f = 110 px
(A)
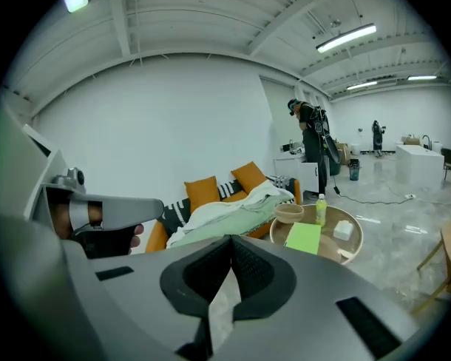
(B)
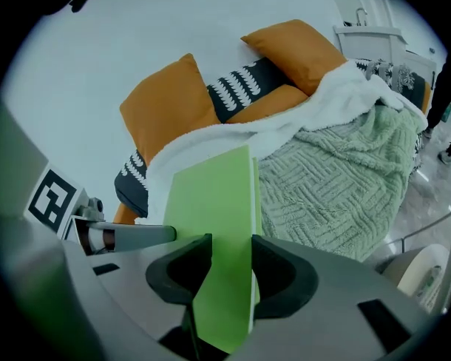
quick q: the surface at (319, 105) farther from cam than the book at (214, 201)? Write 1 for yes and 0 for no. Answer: 1
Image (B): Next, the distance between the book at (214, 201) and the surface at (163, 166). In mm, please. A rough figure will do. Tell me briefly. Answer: It comes to 271mm.
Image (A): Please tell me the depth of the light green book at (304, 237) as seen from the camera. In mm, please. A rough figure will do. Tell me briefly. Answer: It's 477mm away.
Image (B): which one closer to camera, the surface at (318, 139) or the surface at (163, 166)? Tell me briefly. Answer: The closer one is the surface at (318, 139).
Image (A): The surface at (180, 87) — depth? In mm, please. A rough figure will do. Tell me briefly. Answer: Estimated at 1191mm.
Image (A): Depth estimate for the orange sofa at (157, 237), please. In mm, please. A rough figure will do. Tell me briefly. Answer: Somewhere near 893mm.
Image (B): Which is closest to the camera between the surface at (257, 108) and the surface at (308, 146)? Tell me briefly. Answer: The surface at (308, 146) is closer.
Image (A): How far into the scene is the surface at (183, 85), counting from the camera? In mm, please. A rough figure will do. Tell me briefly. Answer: Close to 1203mm.
